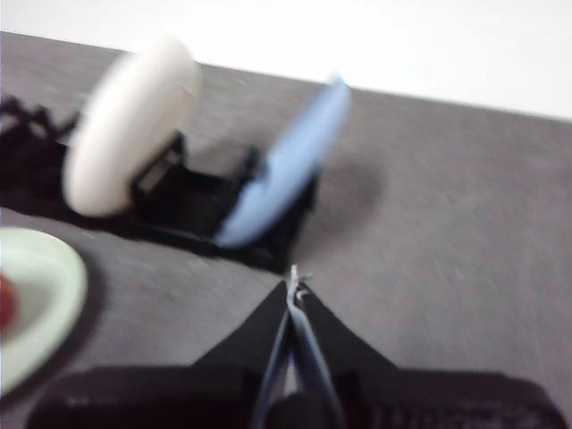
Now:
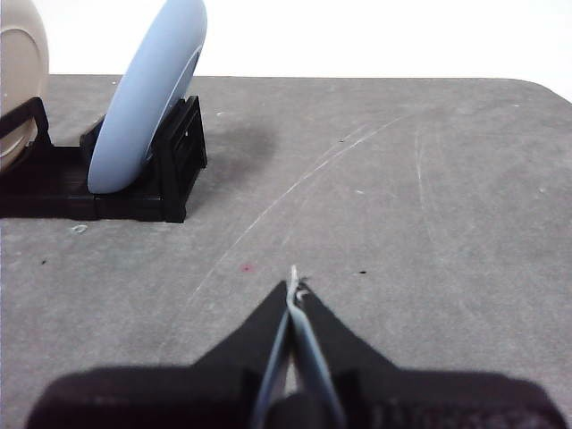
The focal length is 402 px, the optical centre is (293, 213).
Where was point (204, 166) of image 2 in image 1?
[312, 211]
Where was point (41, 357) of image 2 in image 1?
hidden
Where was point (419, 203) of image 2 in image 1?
[520, 305]
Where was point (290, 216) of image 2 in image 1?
[385, 293]
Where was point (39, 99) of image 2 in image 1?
[181, 133]
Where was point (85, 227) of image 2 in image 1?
[207, 267]
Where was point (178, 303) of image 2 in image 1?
hidden
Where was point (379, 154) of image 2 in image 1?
[489, 226]
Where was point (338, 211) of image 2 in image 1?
[433, 297]
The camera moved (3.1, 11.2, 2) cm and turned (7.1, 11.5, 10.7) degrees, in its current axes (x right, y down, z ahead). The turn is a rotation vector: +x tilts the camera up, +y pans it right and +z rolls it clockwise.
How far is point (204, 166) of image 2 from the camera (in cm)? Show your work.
In image 1: (312, 211)
Lens distortion: small
With the camera's turn undone = (312, 211) rotated by (-7.1, -11.5, -10.7) degrees = (235, 265)
Disparity in y = 265 − 166 = 99 px
Pixels from centre = 265 − 213 = 52 px
Depth = (focal length × move down − pixels from centre × move ahead) ÷ disparity = (402 × 11.2 − 52 × 2) ÷ 99 = (4502.4 − 104) ÷ 99 = 4398.4 ÷ 99 = 44.4 cm
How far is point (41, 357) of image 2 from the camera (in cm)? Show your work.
In image 1: hidden, so can't triangulate
Estimated depth ≈ 24.4 cm
